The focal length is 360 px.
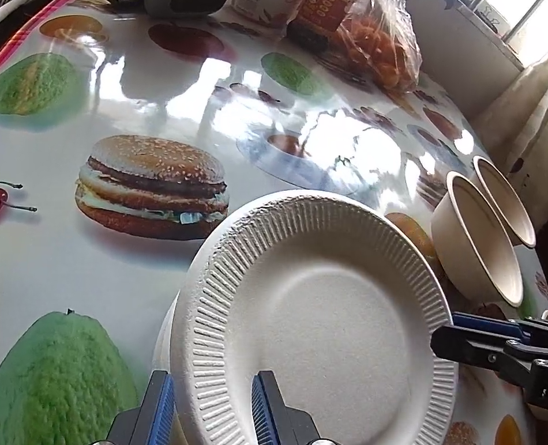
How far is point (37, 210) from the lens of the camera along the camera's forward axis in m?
0.163

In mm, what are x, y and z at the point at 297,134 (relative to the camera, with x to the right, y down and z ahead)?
(22, -78, 307)

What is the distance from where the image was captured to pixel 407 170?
14.68 inches

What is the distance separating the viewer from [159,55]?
0.984 ft

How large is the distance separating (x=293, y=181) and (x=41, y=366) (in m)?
0.206

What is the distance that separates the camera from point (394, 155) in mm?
378

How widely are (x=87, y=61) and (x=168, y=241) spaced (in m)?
0.194

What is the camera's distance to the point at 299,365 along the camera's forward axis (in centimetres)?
15.3

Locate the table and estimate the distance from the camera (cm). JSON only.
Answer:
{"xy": [29, 263], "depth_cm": 14.6}

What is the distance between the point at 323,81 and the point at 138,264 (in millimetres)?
336

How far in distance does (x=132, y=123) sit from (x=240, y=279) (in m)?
0.150

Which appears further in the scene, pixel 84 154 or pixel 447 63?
pixel 447 63

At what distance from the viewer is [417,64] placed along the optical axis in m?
0.509

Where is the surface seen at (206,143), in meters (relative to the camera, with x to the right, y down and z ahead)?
(-0.047, -0.058, 0.250)

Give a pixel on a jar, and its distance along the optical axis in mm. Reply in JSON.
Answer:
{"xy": [329, 3], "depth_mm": 410}

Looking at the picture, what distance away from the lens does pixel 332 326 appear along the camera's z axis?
0.172 m

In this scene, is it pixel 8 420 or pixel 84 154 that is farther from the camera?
pixel 84 154

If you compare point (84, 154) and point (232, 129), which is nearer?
point (84, 154)

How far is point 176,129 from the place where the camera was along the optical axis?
24.5 centimetres
